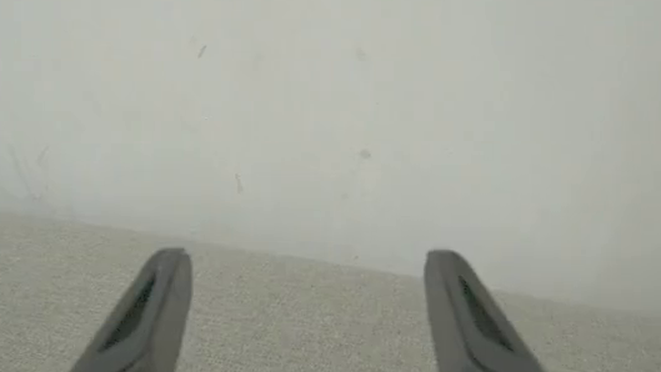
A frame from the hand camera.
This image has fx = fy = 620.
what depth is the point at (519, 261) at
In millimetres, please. Approx. 553 millimetres
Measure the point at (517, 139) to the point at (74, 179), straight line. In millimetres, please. Approx. 450 millimetres
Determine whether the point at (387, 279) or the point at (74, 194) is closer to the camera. The point at (387, 279)
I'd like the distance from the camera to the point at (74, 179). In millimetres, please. Approx. 648 millimetres
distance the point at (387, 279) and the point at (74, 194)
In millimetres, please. Approx. 388 millimetres
